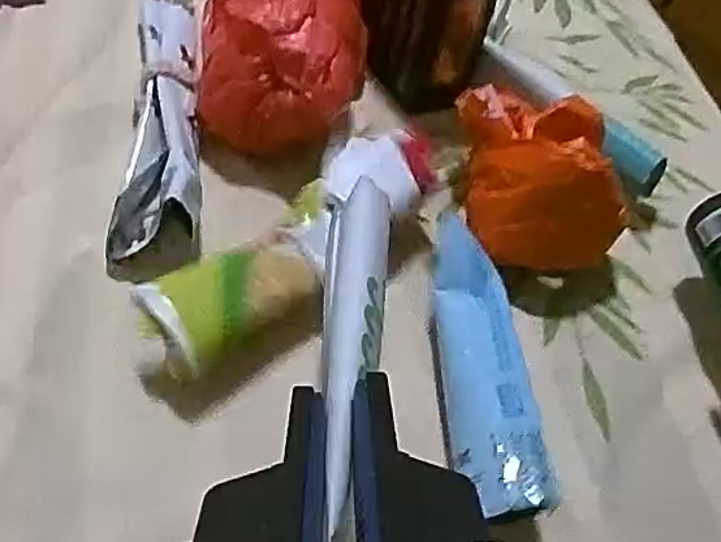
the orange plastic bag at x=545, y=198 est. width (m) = 0.04
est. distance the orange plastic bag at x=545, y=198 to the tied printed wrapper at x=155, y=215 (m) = 0.09
